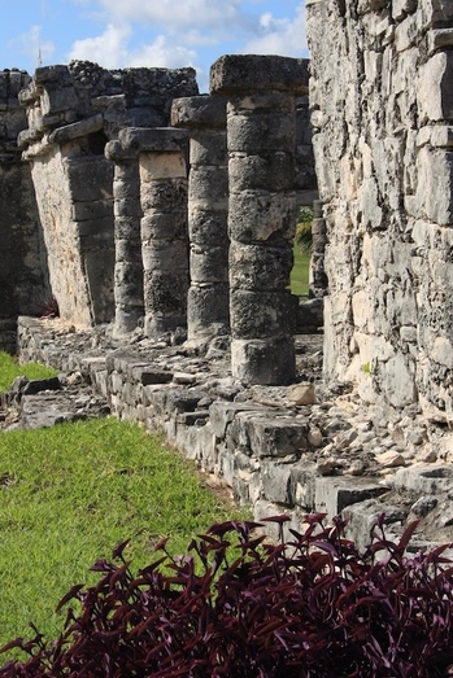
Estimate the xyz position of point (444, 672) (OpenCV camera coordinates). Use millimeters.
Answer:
(593, 907, 2993)

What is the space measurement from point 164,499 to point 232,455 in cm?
59

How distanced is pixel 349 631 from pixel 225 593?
395 mm

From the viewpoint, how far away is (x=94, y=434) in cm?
925

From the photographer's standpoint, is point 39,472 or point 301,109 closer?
point 39,472

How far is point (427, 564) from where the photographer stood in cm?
331

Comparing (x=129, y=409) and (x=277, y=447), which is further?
(x=129, y=409)

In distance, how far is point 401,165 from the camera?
246 inches

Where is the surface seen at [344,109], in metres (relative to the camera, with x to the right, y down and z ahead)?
(0.79, -1.53, 7.29)

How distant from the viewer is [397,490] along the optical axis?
5455 millimetres

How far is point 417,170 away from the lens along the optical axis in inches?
235

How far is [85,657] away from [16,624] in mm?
1876

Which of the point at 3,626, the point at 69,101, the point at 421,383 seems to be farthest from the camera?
the point at 69,101

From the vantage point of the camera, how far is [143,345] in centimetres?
1186

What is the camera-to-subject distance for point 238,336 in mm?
9164

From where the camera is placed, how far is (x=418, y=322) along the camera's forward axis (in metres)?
6.16

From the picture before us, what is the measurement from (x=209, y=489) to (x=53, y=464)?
1.39m

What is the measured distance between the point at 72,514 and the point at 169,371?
10.8ft

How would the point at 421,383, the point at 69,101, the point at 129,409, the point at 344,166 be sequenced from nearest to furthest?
the point at 421,383
the point at 344,166
the point at 129,409
the point at 69,101

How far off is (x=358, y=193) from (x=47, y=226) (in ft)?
37.4

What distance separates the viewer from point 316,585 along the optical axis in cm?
326

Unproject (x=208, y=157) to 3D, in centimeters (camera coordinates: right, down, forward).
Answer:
(-18, -176, 1057)
